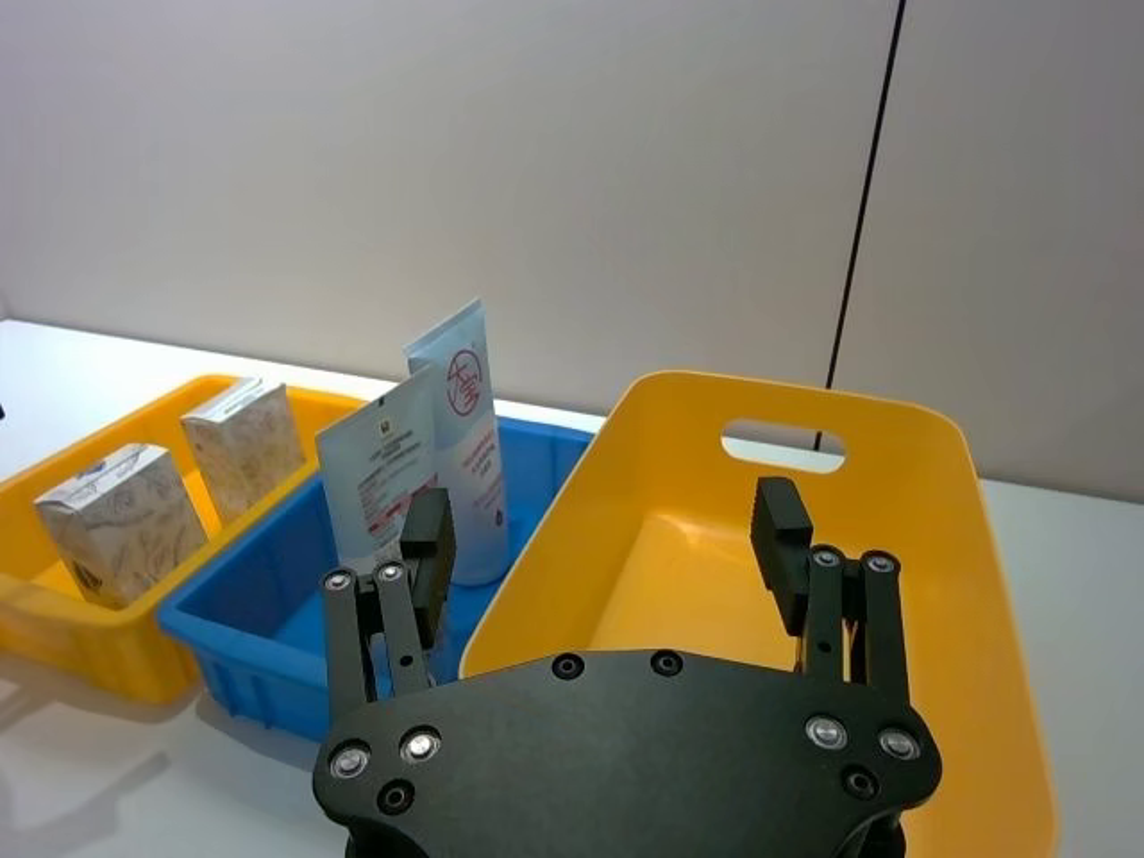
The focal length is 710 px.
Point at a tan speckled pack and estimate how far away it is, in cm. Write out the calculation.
Location: (242, 449)
Opposite edges: (198, 468), (296, 425)
Size in the image = √((296 - 198)² + (468 - 425)²) = 107 px
True size ≈ 6.7 cm
Depth = focal length × true size / size in the image = 710 × 6.7 / 107 = 44.5 cm
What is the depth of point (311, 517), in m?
0.433
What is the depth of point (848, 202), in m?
0.508
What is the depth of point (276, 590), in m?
0.411
